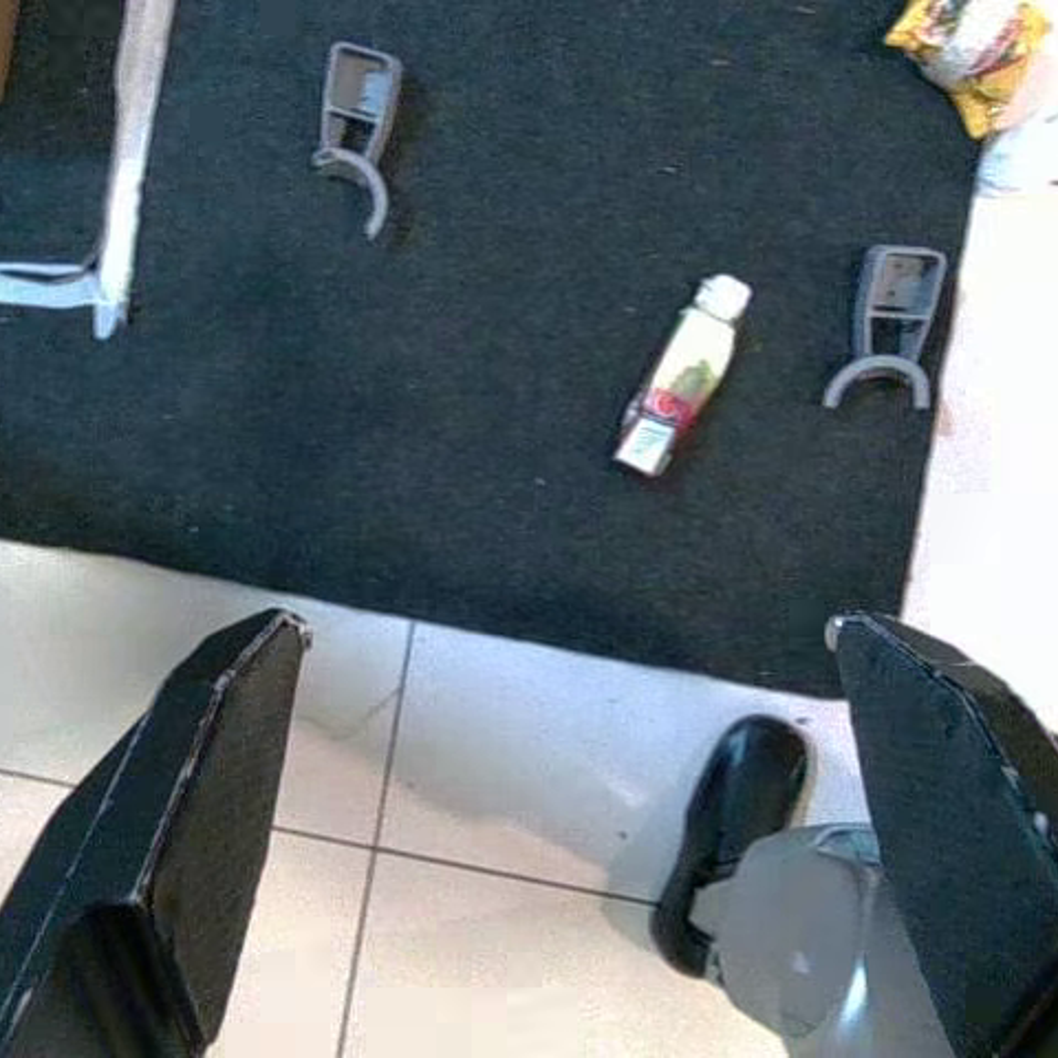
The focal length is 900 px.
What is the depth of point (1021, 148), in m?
0.637
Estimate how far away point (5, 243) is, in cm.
68.9
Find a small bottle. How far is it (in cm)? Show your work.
Pixel: (677, 378)
Edges: (632, 471), (737, 282)
Apparent size = √((737 - 632)² + (471 - 282)²) = 216 px
Actual size ≈ 15.6 cm
Distance from the camera = focal length × actual size / apparent size = 900 × 15.6 / 216 = 65.0 cm
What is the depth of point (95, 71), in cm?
68.3
